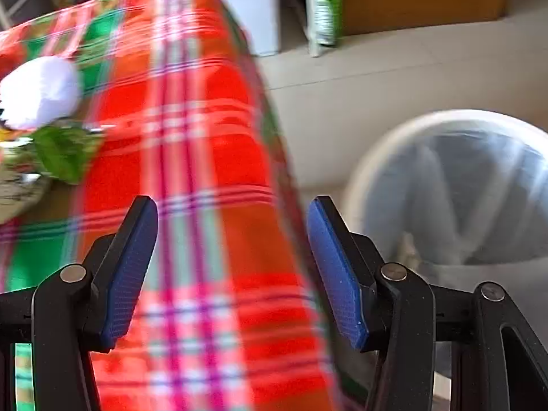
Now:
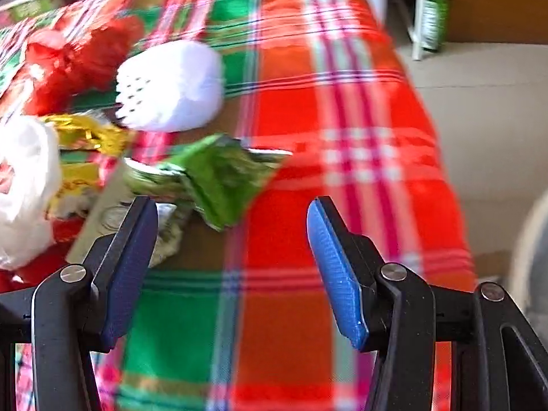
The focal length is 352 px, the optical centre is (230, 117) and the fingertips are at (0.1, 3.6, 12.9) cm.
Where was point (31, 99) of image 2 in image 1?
out of view
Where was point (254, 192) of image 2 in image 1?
[87, 157]
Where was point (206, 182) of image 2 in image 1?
[46, 149]
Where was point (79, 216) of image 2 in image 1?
out of view
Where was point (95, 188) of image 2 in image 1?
out of view
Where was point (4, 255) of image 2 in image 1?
out of view
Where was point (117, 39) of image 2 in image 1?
[7, 63]
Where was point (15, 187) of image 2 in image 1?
out of view
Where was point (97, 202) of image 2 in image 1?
out of view
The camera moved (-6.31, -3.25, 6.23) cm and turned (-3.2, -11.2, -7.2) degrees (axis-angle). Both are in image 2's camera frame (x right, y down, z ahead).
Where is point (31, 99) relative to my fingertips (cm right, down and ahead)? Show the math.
Match in image 1: out of view, so can't triangulate
Depth ≈ 26.9 cm
Right of the camera ≈ -17.2 cm
Down from the camera ≈ -1.6 cm
From the fingertips = (right, down, depth) − fingertips = (-17.2, -1.6, 26.9) − (0.1, 3.6, 12.9) = (-17.3, -5.2, 14.0) cm
Would the fingertips close on that exact spot? no
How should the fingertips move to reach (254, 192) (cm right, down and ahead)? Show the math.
Match in image 1: (87, 157)
Lens distortion: too large to triangulate
Depth ≈ 17.2 cm
Right of the camera = (x − centre x) × depth / focal length = (254 − 230) × 17.2 / 352 = 1.2 cm
Down from the camera = (y − centre y) × depth / focal length = (192 − 117) × 17.2 / 352 = 3.7 cm
From the fingertips = (right, down, depth) − fingertips = (1.2, 3.7, 17.2) − (0.1, 3.6, 12.9) = (1.1, 0.1, 4.3) cm
Would the fingertips close on that exact spot? no
